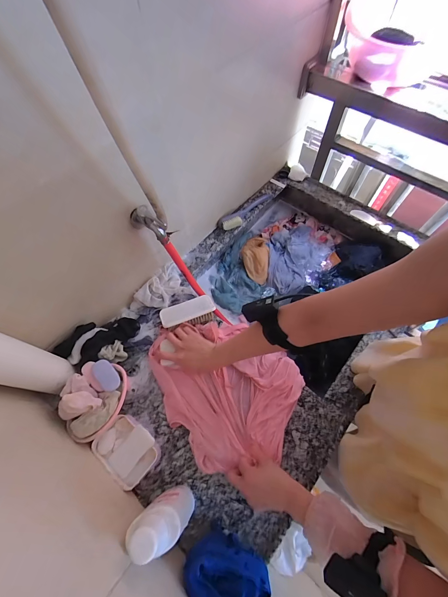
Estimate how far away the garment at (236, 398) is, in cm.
61.3
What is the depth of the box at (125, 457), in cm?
55.1
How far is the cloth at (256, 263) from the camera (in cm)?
89.6
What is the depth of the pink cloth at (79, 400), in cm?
52.3
